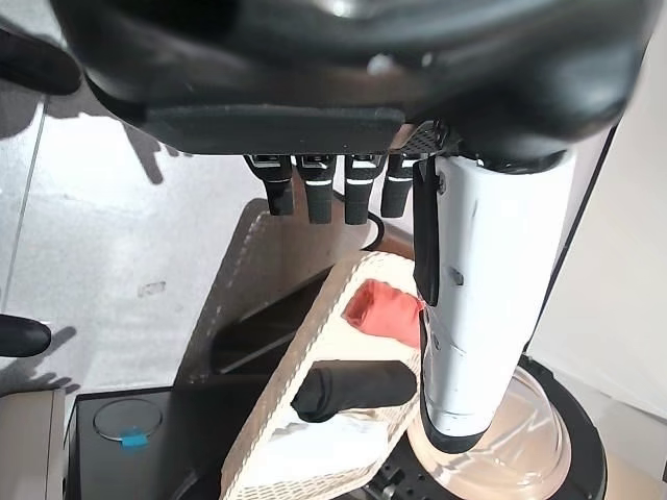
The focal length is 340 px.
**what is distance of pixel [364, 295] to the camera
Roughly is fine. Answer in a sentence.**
It's 389 mm away.

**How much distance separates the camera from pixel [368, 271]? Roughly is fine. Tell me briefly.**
363 mm, roughly.

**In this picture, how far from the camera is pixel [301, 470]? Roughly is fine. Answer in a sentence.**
It's roughly 450 mm from the lens.

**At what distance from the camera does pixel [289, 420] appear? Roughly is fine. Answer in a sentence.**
That's 418 mm.

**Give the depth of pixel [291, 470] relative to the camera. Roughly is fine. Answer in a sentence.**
I'd estimate 437 mm.

